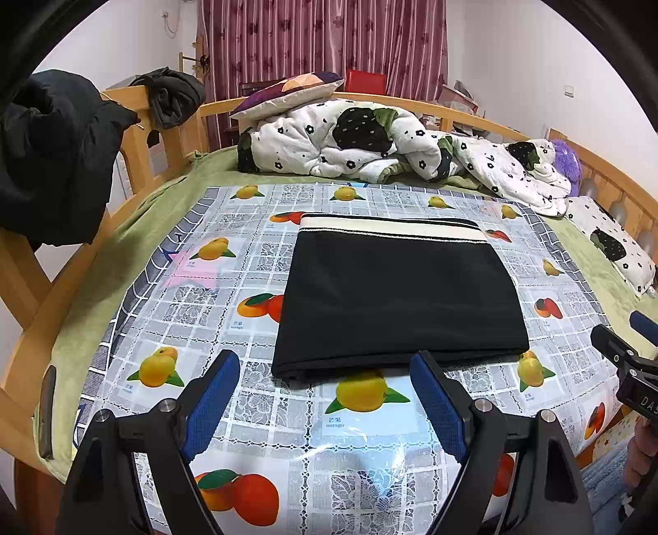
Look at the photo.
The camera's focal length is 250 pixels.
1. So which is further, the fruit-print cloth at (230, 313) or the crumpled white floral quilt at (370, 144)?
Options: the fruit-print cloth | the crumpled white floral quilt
the crumpled white floral quilt
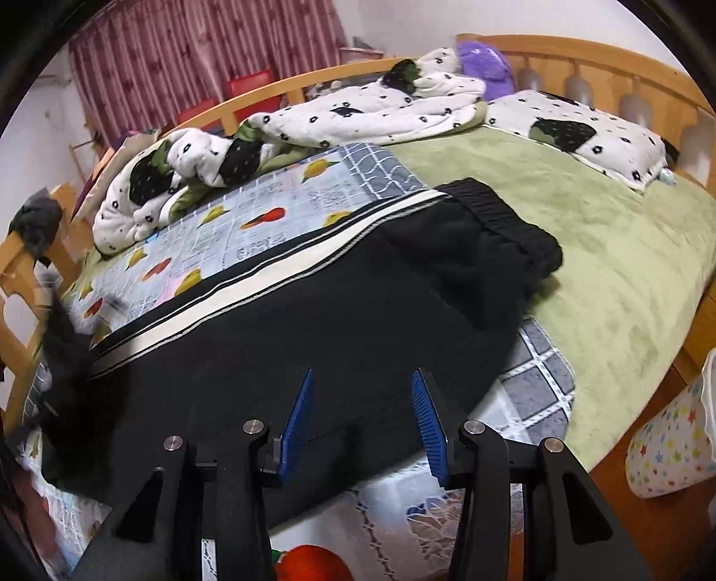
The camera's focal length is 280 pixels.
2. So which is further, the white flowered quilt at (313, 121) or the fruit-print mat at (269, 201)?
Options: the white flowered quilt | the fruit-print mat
the white flowered quilt
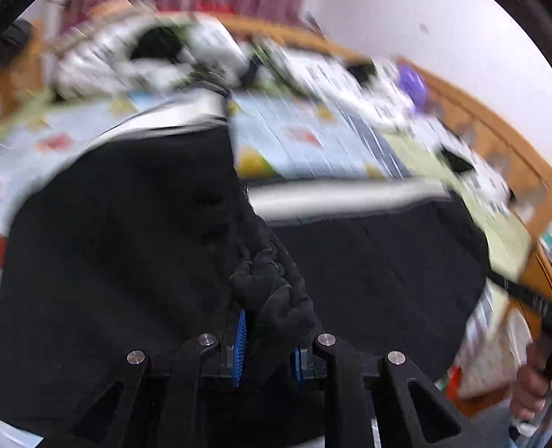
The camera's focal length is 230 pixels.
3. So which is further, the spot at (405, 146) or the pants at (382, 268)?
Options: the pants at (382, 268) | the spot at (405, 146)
the spot at (405, 146)
